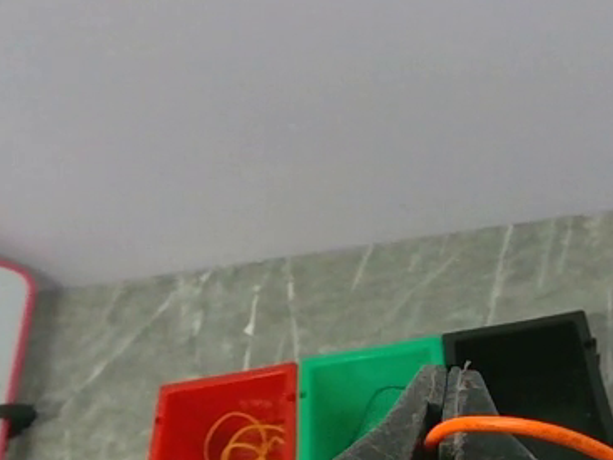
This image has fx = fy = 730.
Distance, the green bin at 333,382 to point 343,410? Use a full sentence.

Point 343,410 lies at a distance from the green bin at 333,382 of about 1.7 in.

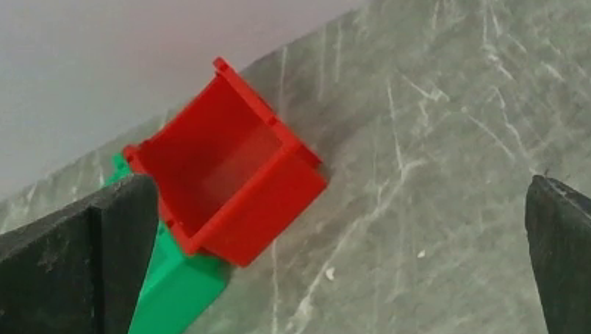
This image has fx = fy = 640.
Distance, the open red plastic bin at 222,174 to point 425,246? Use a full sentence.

Point 425,246 lies at a distance from the open red plastic bin at 222,174 of about 8.8 in.

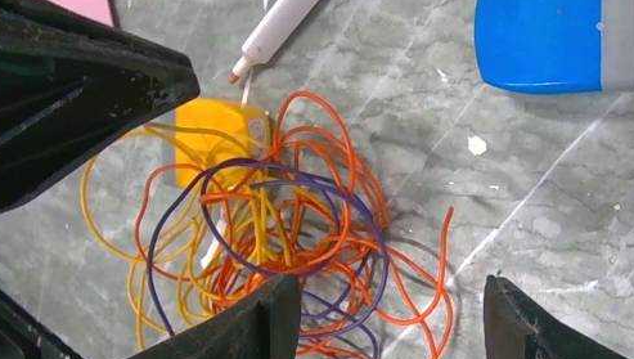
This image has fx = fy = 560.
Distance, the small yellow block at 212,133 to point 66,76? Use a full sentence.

Point 66,76 lies at a distance from the small yellow block at 212,133 of about 3.0 in.

